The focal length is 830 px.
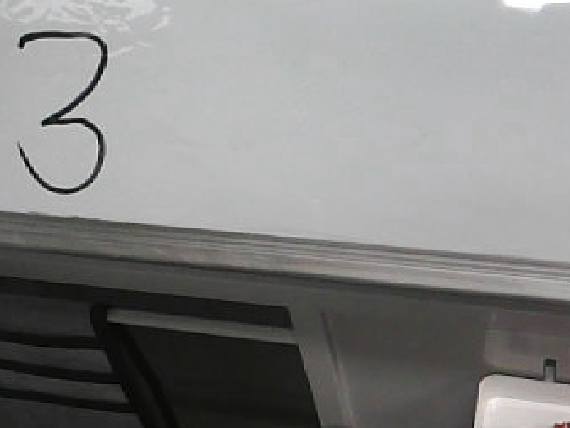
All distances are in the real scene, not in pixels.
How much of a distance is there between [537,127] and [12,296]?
1.209 ft

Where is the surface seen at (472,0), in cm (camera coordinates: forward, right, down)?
(34.3, 7.7, -8.7)

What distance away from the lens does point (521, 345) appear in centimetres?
45.4

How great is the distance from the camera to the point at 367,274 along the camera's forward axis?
382 millimetres

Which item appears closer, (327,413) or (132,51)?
(132,51)

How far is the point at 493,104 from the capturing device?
35.0cm

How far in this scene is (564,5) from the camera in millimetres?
332

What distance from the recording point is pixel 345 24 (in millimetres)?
363

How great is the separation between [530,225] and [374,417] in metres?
0.234

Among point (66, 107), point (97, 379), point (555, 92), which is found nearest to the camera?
point (555, 92)

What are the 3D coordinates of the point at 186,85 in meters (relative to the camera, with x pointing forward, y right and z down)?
(0.396, -0.046, -0.060)

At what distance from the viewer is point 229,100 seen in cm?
39.0

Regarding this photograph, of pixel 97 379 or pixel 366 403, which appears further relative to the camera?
pixel 97 379

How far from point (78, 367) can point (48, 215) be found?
18.5cm

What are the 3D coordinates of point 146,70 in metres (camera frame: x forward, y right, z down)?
(0.402, -0.066, -0.068)

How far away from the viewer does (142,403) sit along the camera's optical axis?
60.8 cm

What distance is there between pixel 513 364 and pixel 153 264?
0.212 m

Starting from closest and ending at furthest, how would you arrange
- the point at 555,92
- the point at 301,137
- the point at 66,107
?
the point at 555,92 < the point at 301,137 < the point at 66,107

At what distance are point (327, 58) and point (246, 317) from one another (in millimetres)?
193

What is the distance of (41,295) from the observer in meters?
0.550

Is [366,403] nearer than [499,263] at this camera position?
No

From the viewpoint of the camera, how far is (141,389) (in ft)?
1.964

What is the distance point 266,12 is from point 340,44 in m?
0.037
